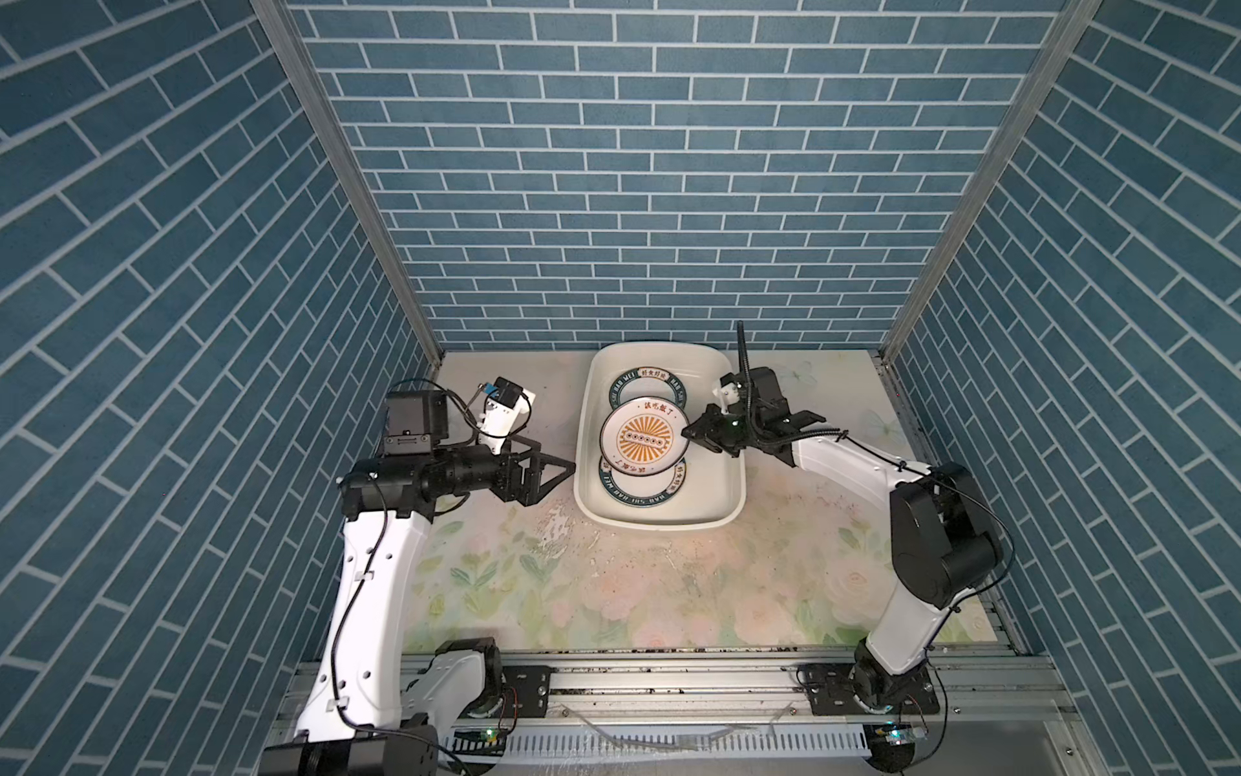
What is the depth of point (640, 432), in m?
0.942
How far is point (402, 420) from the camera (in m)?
0.528
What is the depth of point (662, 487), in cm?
95.9
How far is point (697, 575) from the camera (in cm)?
87.5
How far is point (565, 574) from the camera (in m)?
0.876
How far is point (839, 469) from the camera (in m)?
0.607
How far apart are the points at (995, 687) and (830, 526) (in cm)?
33.9
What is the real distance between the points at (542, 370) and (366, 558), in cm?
83.4
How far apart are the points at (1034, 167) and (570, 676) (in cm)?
137.5
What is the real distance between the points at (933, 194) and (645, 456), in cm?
77.8
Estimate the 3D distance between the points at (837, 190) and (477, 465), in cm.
84.9
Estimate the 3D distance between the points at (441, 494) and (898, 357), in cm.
117.3
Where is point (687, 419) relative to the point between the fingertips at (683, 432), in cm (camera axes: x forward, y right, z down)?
0.9, 0.8, -2.6
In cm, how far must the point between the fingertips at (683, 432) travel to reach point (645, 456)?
8.6
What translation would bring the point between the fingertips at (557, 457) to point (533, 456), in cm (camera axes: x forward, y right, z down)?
-9.8, -1.1, -1.4
